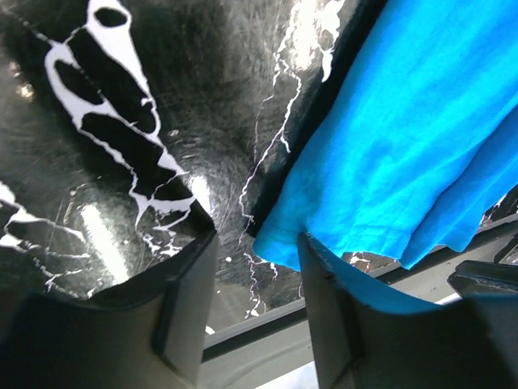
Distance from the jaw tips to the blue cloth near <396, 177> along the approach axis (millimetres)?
36
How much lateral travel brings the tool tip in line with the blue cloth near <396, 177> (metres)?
right: 0.075
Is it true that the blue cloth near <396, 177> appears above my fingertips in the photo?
yes
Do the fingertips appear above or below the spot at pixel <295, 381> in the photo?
above
